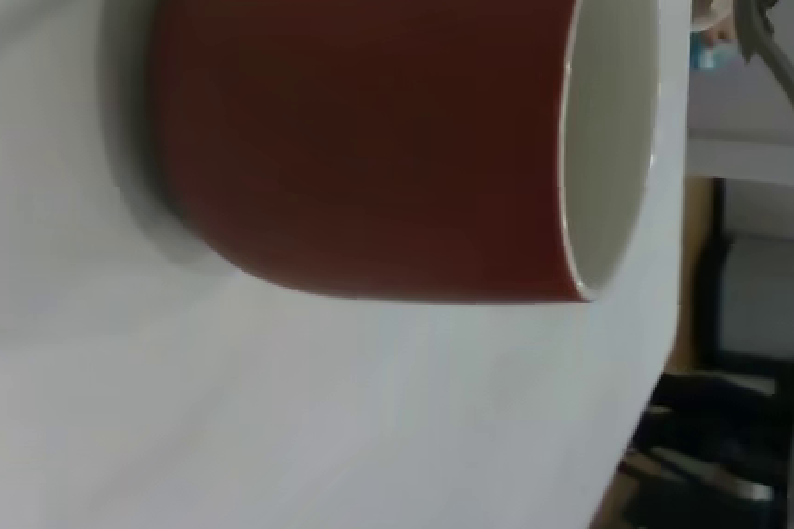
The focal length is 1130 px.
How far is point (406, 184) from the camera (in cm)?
20.7
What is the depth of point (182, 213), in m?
0.249
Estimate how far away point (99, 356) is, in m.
0.234
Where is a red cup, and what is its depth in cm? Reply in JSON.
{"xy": [404, 54], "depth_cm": 20.3}
